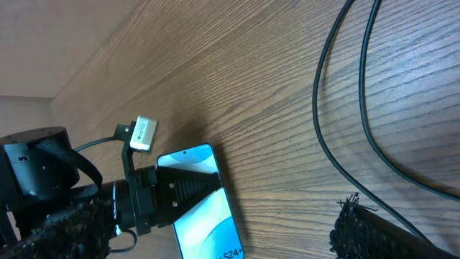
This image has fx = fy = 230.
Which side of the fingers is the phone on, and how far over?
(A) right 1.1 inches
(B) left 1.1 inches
B
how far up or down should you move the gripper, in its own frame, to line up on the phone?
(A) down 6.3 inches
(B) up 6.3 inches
A
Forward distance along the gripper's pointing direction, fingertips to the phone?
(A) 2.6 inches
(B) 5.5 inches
B
